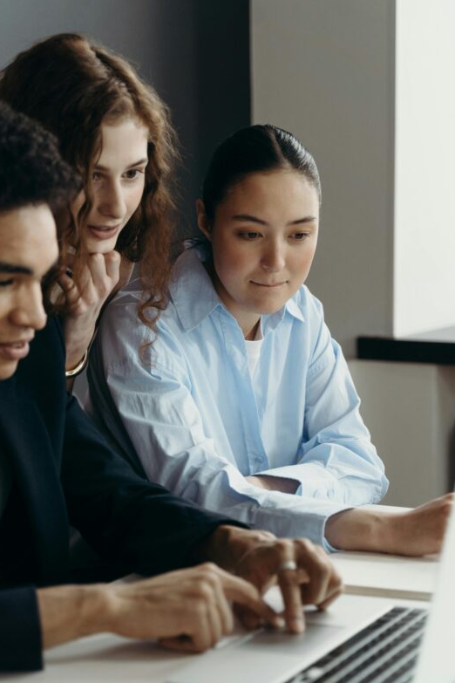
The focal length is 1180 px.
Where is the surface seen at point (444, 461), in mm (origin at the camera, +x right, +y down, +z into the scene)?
(524, 288, 2839)

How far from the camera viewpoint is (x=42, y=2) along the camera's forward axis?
2267mm

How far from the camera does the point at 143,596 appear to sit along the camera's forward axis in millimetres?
1082

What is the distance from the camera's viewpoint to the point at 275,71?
2854 millimetres

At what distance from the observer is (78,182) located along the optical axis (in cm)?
129

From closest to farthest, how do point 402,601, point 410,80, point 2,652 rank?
point 2,652 < point 402,601 < point 410,80

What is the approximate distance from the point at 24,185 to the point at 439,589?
1.87ft

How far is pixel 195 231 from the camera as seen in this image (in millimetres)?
2751

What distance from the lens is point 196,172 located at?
2787 mm

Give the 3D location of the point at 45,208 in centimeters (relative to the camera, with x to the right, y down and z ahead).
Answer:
(-18, -13, 119)

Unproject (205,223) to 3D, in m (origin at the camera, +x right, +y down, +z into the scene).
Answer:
(-0.03, -0.18, 1.85)

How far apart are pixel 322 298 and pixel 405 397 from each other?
310 millimetres

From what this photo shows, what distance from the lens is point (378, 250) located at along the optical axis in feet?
9.01

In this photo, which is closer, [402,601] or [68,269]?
[402,601]

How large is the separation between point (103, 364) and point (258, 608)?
68cm

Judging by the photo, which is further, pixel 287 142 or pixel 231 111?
pixel 231 111

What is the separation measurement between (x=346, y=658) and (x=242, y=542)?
0.27 m

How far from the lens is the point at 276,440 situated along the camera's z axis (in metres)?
1.89

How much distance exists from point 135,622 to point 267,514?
1.60ft

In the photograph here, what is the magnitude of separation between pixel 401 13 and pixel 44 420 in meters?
1.66

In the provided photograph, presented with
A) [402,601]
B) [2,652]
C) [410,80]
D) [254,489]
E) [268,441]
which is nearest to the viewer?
[2,652]

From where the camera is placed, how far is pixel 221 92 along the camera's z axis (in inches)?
112
